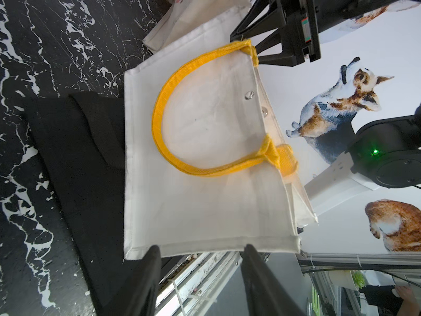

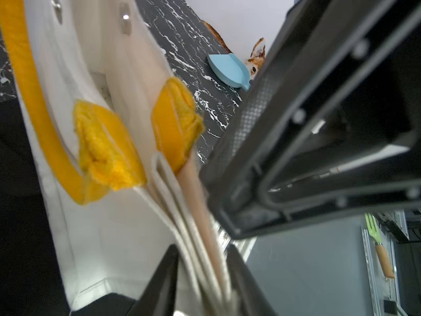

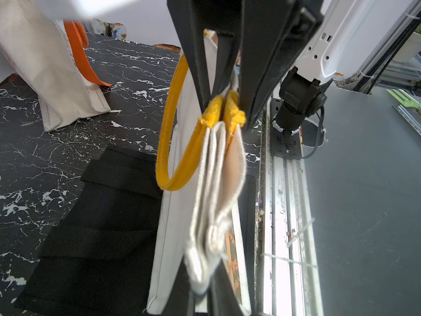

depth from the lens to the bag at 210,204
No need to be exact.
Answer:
Maybe 8 centimeters.
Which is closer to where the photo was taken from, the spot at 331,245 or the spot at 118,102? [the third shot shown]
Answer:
It's the spot at 331,245.
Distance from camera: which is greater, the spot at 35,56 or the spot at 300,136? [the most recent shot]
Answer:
It's the spot at 300,136.
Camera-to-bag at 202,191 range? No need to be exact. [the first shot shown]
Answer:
Approximately 21 centimeters.
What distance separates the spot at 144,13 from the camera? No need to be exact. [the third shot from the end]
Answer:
The spot at 144,13 sits about 47 centimeters away.
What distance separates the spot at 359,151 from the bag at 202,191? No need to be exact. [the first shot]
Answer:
That's roughly 28 centimeters.
